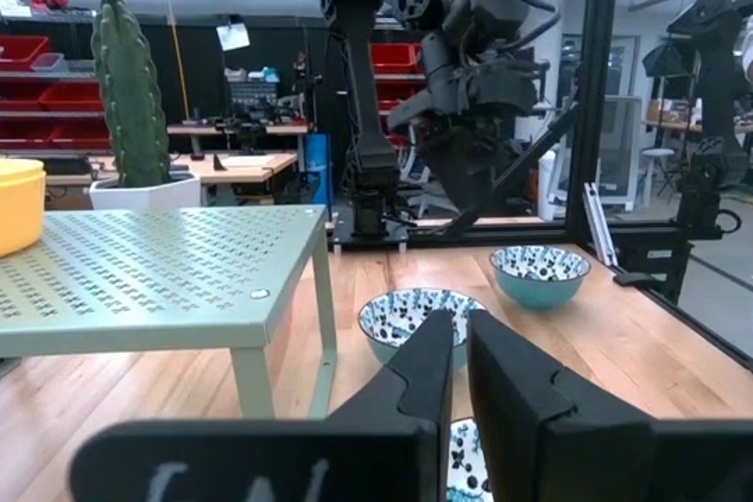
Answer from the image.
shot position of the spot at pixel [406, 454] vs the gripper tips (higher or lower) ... Lower
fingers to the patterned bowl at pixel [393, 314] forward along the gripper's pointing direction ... 0.294m
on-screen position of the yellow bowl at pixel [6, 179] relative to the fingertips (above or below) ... Above
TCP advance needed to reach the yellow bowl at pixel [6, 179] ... 0.176m
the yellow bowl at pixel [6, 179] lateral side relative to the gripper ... Left
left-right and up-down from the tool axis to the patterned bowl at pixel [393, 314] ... Left 0.037m, then down 0.147m
